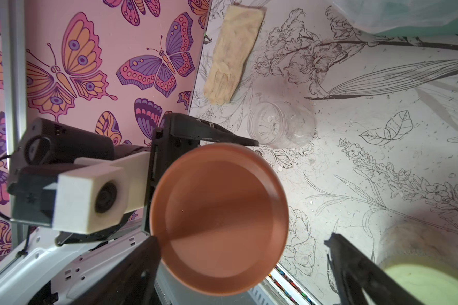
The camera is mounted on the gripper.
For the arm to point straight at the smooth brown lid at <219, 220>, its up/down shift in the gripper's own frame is one centimetre up.
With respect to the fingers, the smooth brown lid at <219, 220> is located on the left.
